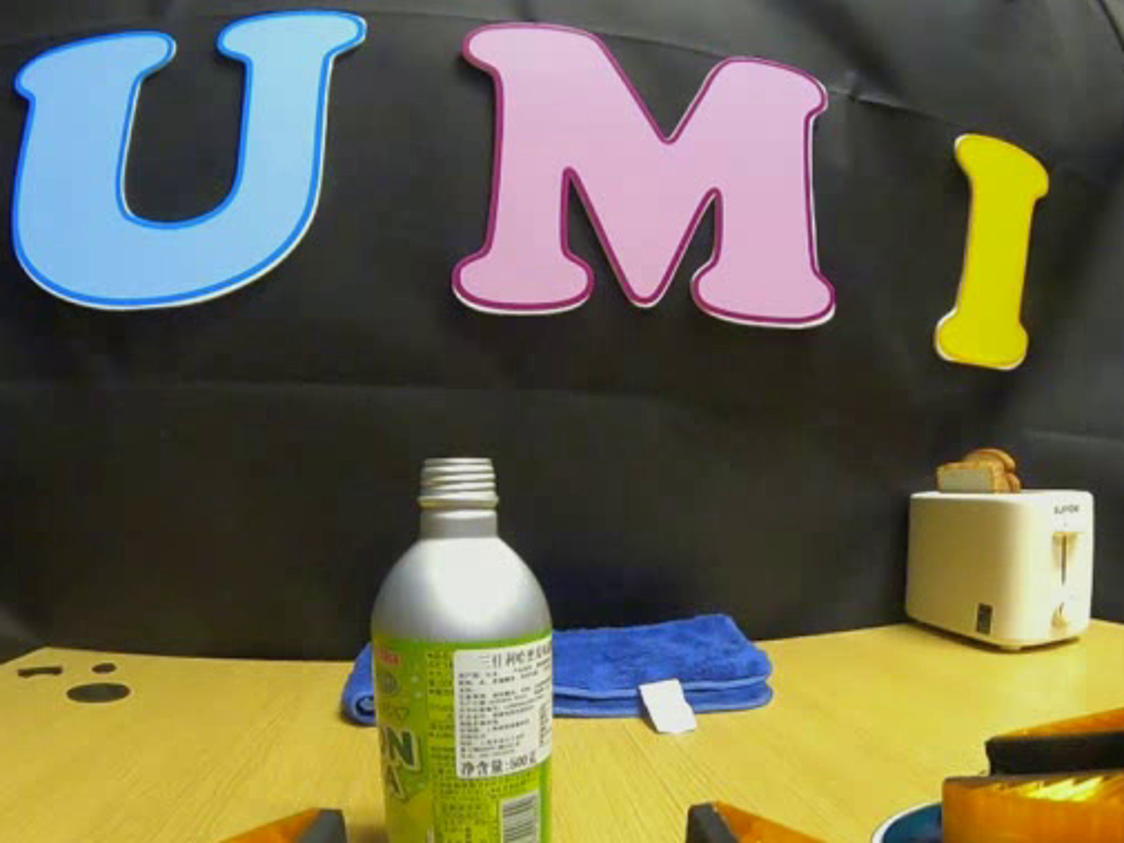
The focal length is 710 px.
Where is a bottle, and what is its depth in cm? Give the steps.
Pixel: (461, 630)
Opposite edges: (375, 693), (553, 693)
Span in pixels = 553 − 375 = 178 px
Physical span ≈ 6.0 cm
Distance from the camera = focal length × physical span / span in pixels = 710 × 6.0 / 178 = 23.9 cm
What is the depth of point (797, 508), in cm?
65.9
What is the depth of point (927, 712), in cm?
43.9
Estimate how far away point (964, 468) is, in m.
0.662
